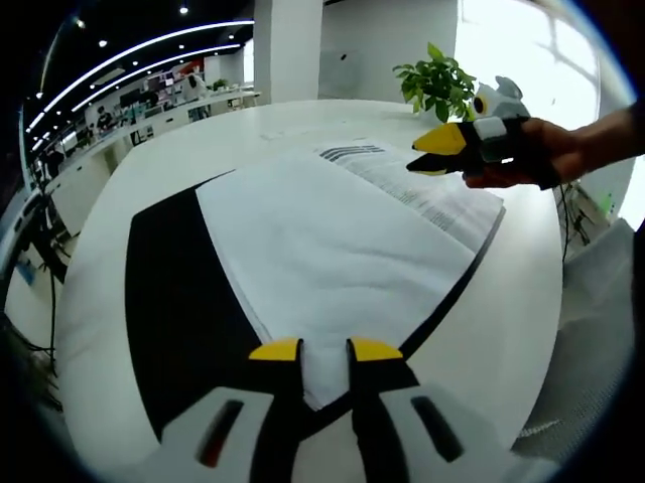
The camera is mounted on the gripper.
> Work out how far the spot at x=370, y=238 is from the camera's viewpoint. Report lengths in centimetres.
18.5
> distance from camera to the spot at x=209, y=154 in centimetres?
35.6
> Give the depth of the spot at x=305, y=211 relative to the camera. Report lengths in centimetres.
21.3
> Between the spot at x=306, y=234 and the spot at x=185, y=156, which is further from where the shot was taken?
spot at x=185, y=156
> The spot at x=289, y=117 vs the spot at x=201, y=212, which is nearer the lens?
spot at x=201, y=212
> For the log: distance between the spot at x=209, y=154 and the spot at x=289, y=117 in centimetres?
33.5
